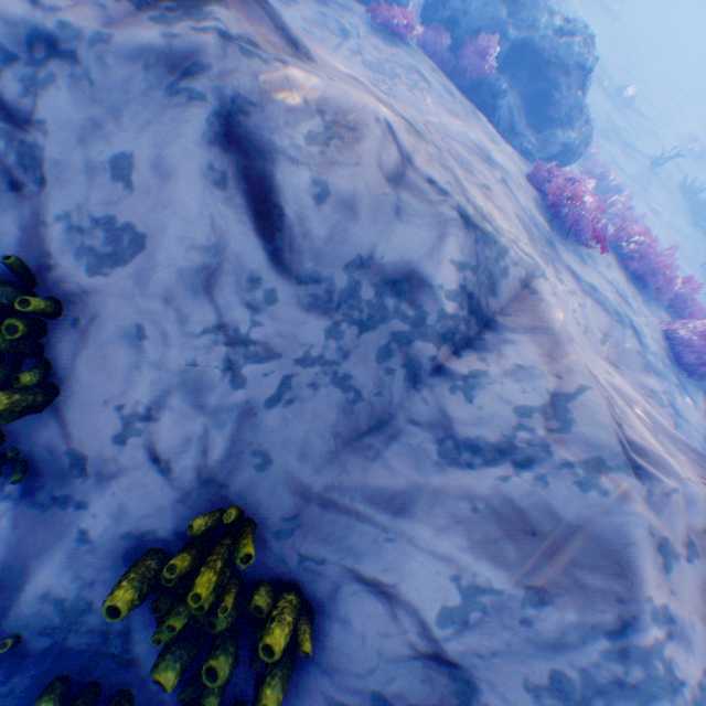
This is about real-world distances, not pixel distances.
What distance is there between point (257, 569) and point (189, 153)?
3.03 m

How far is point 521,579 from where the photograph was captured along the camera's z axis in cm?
245

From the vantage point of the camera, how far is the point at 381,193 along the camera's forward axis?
8.78 feet

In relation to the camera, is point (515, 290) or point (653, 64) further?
point (653, 64)

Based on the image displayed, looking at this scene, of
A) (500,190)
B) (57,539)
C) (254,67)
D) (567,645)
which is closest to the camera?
(567,645)

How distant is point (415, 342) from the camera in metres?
2.83

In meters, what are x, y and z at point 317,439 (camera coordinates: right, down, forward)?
(-0.27, 0.66, 2.71)

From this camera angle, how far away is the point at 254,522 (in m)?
2.67

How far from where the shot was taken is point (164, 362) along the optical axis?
2.55 meters

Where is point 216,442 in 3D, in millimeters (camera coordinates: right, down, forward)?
(-1047, 691, 2713)

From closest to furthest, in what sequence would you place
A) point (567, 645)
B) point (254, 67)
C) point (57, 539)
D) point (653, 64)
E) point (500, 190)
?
1. point (567, 645)
2. point (254, 67)
3. point (57, 539)
4. point (500, 190)
5. point (653, 64)

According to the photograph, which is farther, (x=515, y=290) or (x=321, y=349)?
(x=515, y=290)

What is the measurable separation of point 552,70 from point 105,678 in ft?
44.5

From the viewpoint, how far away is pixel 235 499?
2.70m

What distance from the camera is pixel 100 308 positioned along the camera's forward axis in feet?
8.41

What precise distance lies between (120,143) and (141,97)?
0.36 meters

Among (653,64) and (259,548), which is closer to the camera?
(259,548)

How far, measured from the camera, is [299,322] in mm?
2664

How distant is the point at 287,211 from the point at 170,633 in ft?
9.41

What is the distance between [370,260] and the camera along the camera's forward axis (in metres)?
2.72

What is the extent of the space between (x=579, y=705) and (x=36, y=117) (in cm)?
523

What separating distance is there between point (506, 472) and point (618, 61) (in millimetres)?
29466

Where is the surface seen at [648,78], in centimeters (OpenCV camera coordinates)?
(1903, -1768, 2277)
